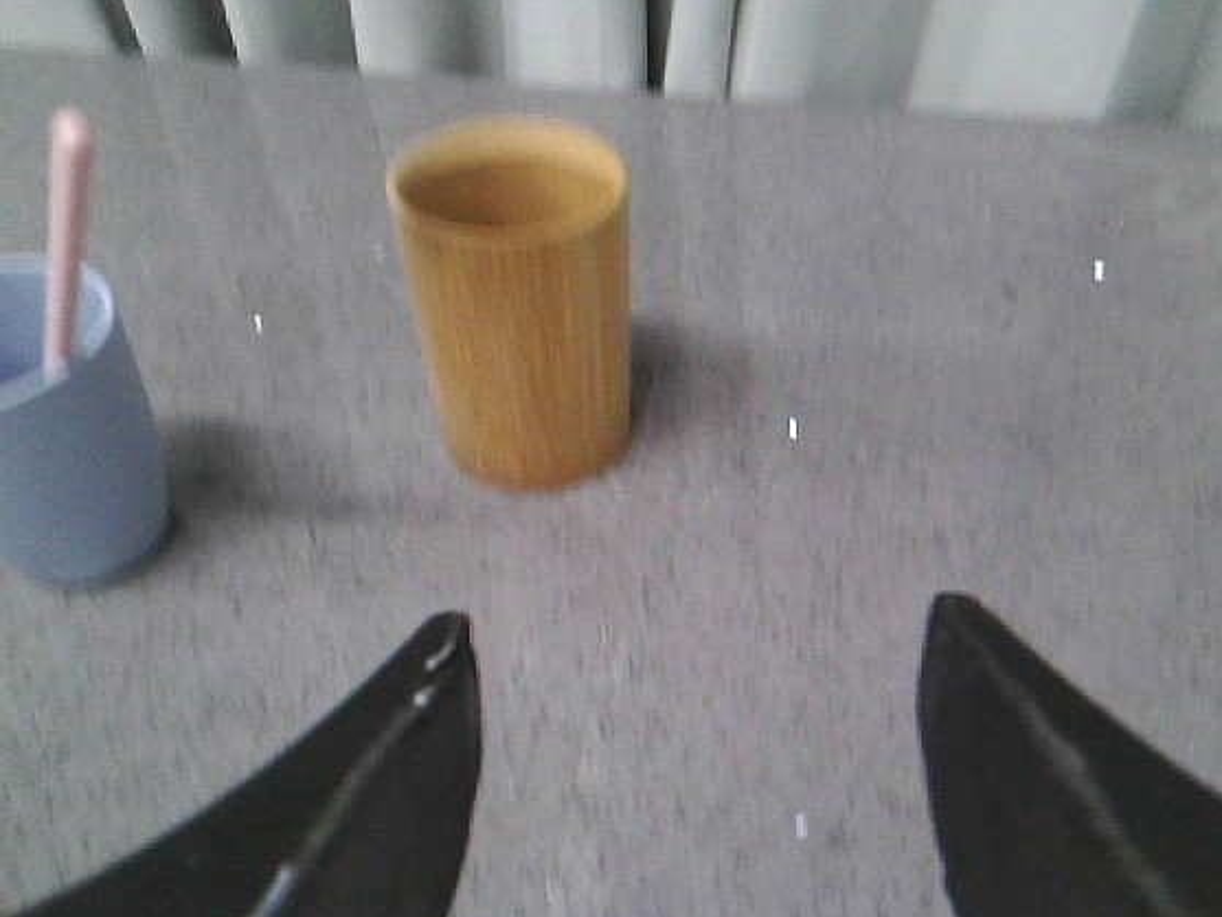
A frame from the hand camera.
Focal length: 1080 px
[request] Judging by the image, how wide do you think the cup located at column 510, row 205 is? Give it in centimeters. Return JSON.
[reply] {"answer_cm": 7.6}
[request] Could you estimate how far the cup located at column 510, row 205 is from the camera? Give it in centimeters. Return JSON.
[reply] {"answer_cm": 41.2}
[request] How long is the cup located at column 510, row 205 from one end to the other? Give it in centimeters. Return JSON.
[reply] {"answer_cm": 14.2}
